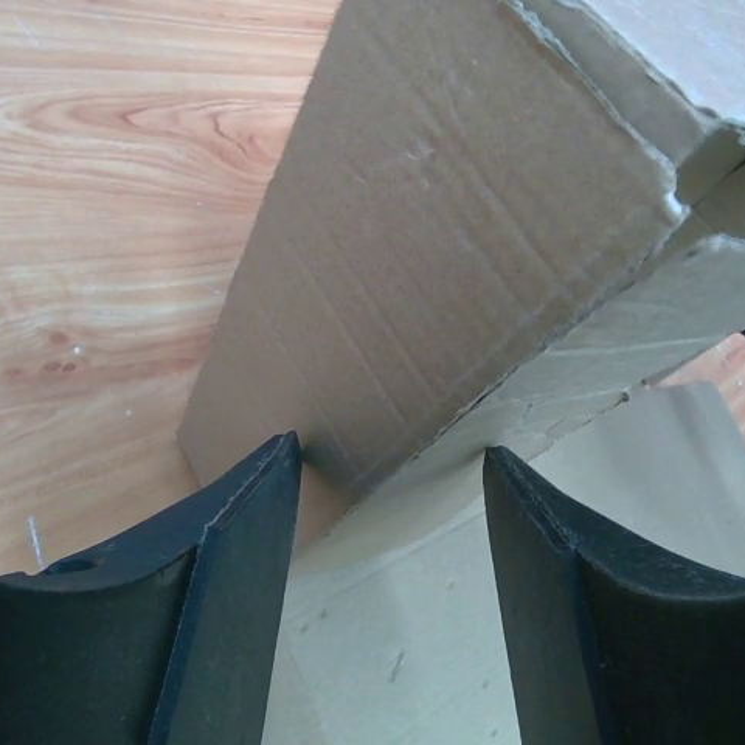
Give the distance from the end effector fingertips to the cardboard at pixel (533,200). I need it in centimetres.
=> roughly 8.0cm
